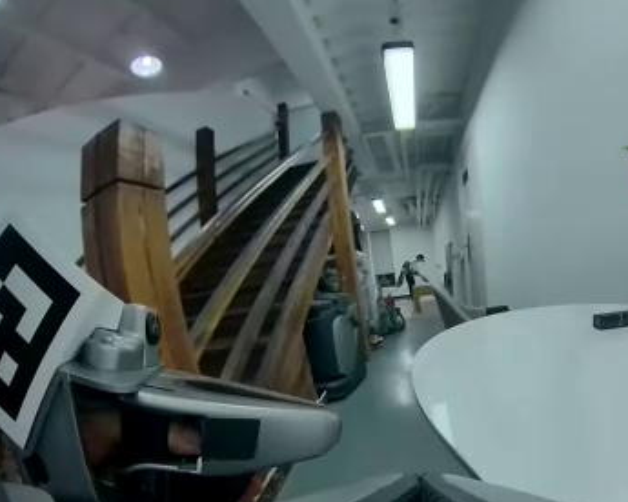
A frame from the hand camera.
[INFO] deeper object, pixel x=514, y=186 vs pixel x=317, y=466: pixel x=514, y=186
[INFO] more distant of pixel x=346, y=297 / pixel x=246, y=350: pixel x=346, y=297
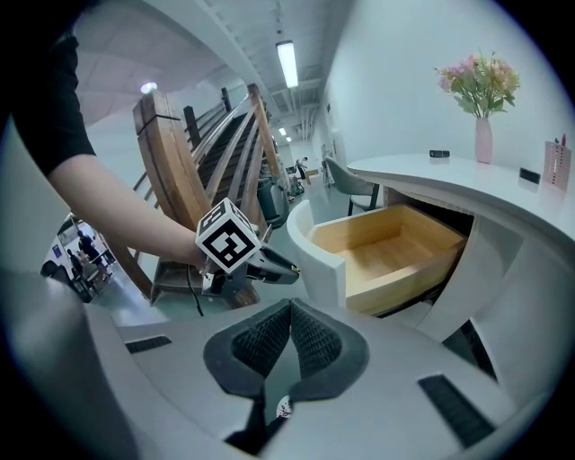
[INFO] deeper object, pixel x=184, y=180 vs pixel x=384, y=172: pixel x=184, y=180
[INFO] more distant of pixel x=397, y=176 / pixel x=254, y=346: pixel x=397, y=176
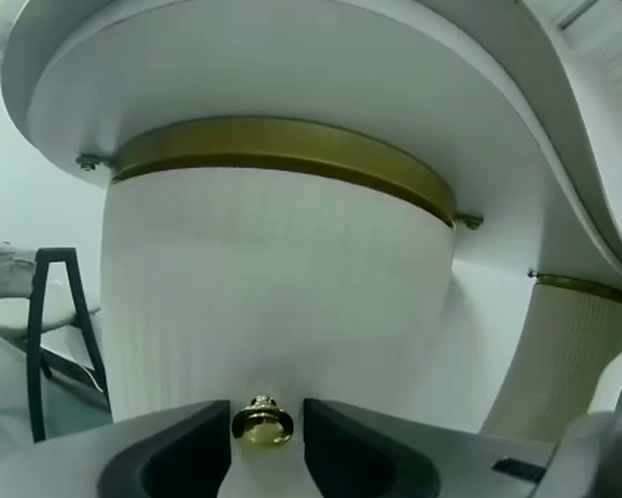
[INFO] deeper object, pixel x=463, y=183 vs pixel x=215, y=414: pixel x=463, y=183
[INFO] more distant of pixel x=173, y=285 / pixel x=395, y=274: pixel x=395, y=274
